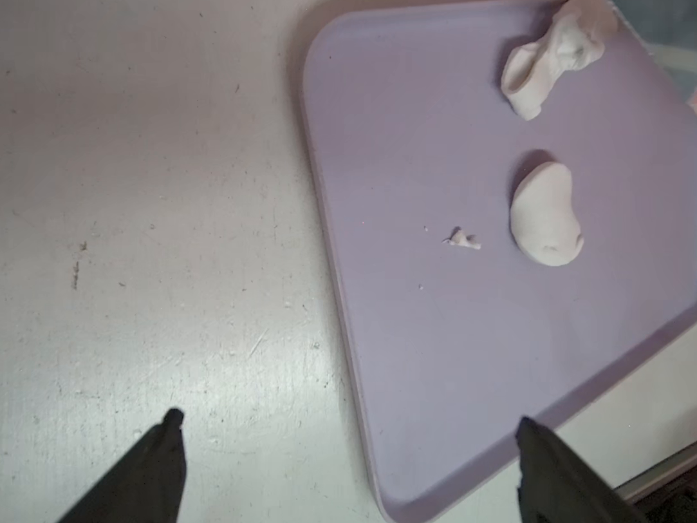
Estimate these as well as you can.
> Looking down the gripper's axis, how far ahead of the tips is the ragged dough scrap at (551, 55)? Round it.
Something like 21 centimeters.
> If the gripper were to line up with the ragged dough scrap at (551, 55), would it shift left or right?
Should be right.
